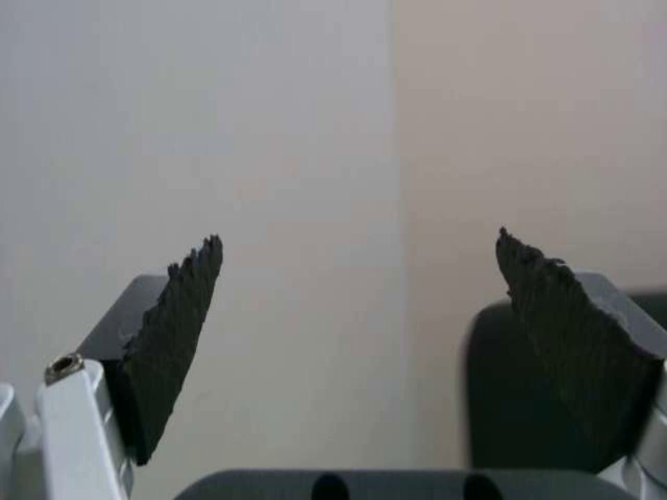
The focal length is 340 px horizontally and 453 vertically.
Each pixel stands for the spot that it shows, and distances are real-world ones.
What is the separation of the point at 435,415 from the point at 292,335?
0.529 metres

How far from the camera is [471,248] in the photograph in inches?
48.22

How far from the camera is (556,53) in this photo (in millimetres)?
1337

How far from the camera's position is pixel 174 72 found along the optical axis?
106.5cm

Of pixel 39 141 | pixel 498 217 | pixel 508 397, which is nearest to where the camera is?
pixel 508 397

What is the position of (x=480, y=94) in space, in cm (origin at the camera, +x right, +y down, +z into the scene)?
(55.3, -44.6, 126.5)

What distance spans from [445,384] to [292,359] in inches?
20.85

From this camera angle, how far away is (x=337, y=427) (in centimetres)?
108.7

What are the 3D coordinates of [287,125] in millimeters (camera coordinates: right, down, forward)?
(-150, -319, 1127)

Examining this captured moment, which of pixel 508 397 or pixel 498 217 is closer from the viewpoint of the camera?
pixel 508 397

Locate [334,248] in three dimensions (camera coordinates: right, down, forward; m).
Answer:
(0.004, -0.009, 1.131)

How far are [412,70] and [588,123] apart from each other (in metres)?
0.763

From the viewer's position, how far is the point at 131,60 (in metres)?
1.041

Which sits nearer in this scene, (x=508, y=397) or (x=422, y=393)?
(x=508, y=397)

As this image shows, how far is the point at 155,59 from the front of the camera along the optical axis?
1.055 m

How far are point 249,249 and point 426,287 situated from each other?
0.609 meters

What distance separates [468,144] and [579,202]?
501 millimetres

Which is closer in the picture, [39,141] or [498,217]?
[39,141]

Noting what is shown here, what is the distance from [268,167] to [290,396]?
0.556 m

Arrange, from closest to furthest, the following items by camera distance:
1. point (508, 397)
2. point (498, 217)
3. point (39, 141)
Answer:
point (508, 397)
point (39, 141)
point (498, 217)

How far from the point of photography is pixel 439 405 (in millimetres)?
1159

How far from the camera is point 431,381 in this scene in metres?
1.160

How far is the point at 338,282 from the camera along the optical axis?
3.691 feet
